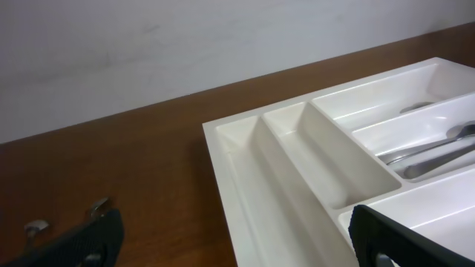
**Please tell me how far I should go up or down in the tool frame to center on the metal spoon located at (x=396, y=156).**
9.4 cm down

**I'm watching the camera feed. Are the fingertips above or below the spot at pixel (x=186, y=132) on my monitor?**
below

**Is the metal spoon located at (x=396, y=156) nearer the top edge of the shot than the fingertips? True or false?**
true

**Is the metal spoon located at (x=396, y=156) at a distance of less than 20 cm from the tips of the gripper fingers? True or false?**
false

